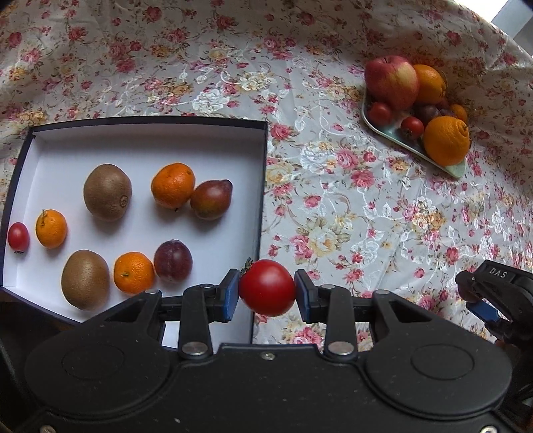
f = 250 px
In standard image coordinates, is the x value of the kiwi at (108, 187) greater than half the image width?
=> no
Which one, the red tomato at (267, 289) or the kiwi, is not the leftmost of the two?
=> the red tomato
